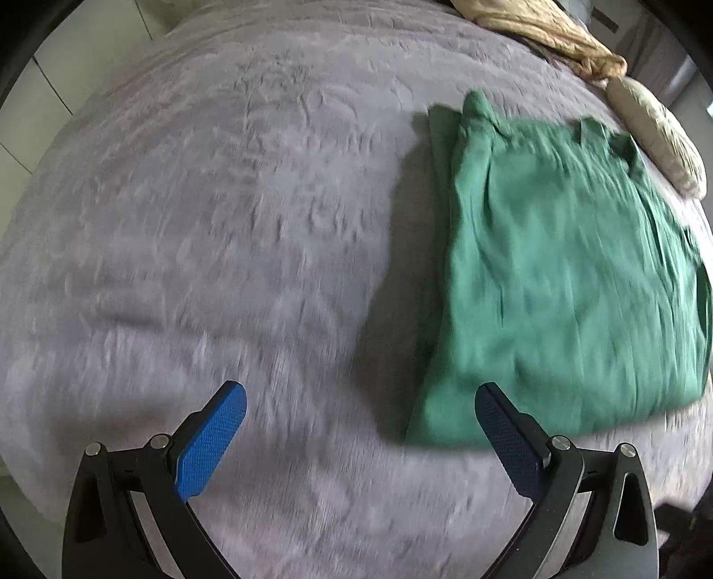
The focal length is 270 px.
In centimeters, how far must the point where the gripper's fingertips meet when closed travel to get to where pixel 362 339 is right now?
3.0

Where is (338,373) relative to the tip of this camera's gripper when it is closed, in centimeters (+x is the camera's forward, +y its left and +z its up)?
(2.2, 1.1, -0.4)

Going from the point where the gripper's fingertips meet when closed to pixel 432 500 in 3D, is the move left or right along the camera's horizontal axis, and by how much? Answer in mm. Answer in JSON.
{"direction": "right", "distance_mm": 44}

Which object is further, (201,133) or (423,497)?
(201,133)

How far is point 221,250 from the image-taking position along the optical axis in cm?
16.1

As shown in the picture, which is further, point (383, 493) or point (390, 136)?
point (390, 136)

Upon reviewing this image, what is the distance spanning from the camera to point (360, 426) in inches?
5.69

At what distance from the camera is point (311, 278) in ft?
0.524

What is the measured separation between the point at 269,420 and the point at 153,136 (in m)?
0.293

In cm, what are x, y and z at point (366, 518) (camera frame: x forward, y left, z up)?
(12.7, -0.5, -12.6)

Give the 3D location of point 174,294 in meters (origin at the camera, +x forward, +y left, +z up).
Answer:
(0.153, 0.122, 0.007)

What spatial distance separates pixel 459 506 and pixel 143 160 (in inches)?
15.00

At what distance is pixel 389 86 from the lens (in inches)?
7.93

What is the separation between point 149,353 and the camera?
147 mm

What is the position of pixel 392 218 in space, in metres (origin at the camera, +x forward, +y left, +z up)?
(0.172, -0.022, 0.056)

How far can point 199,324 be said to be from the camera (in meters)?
0.151

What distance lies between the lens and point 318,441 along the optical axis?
0.141 metres

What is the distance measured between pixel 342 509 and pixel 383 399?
2.89 inches

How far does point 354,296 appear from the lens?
0.160m

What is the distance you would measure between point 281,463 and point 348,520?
0.053m

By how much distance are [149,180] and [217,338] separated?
167mm

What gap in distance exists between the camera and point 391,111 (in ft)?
0.637

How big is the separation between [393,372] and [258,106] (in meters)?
0.247

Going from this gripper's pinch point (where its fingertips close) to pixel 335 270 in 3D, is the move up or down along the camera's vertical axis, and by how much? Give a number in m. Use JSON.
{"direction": "up", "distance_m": 0.055}

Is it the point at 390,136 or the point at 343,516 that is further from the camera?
the point at 390,136
